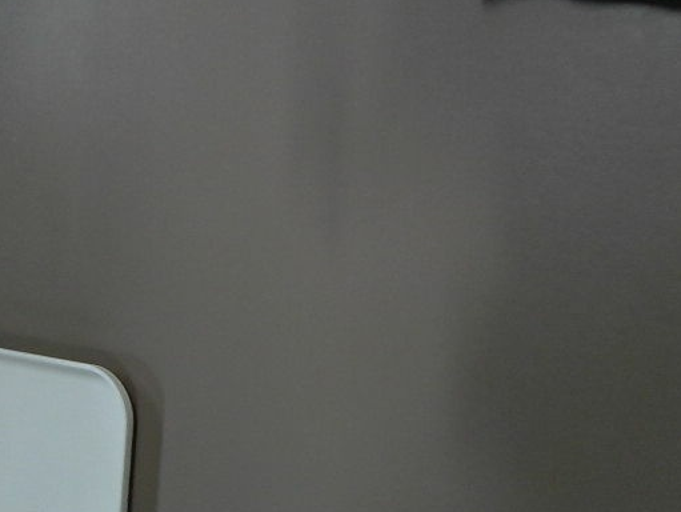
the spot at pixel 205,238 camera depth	0.373 m.
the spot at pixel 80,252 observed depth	0.412 m.
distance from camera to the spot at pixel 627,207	0.282 m.
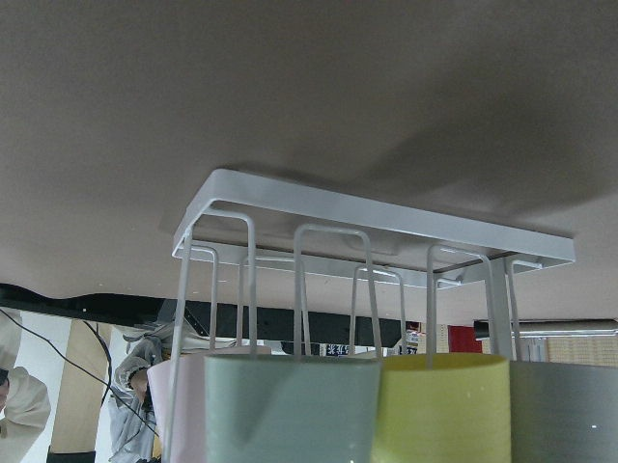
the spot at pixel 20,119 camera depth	0.160 m.
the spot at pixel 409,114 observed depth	0.149 m.
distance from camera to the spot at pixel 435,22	0.109 m.
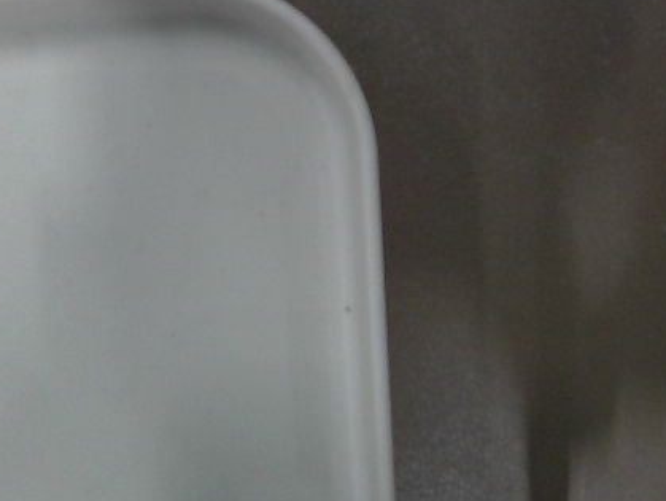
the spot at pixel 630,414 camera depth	0.159 m.
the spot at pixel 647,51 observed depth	0.143 m.
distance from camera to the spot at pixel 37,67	0.150 m.
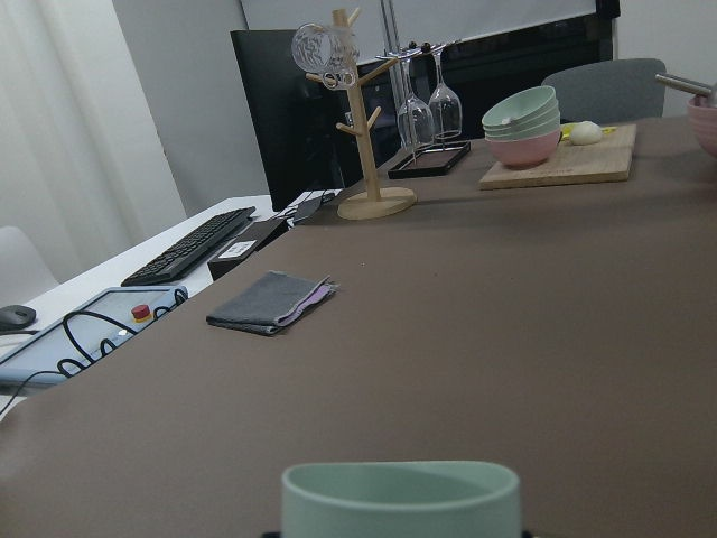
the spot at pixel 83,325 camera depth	0.910 m.
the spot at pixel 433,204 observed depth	0.912 m.
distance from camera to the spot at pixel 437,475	0.208 m.
